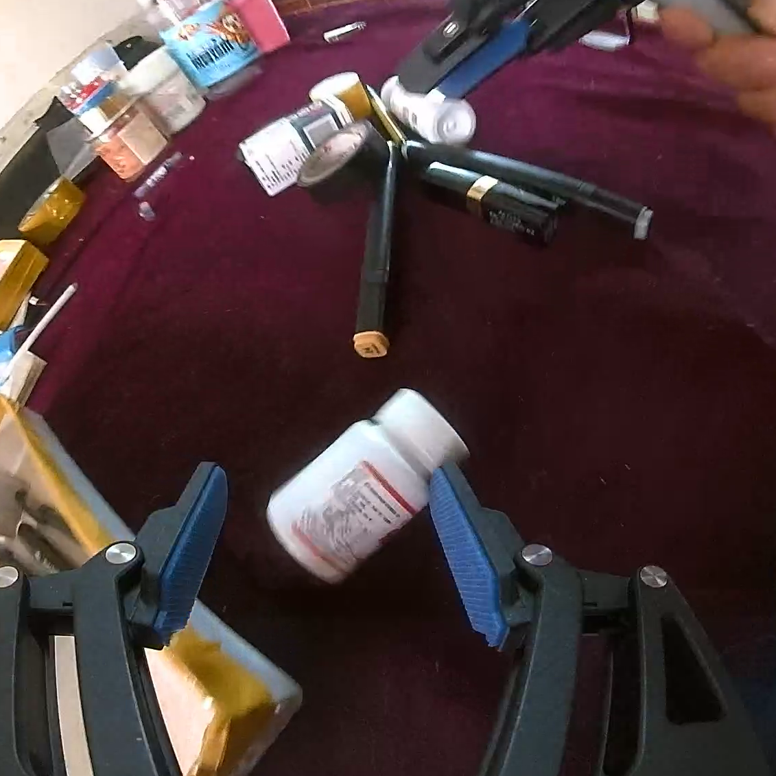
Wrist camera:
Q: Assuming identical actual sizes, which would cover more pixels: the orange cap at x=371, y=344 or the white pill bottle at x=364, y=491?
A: the white pill bottle
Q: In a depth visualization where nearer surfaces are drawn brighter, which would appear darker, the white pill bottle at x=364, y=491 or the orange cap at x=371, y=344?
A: the orange cap
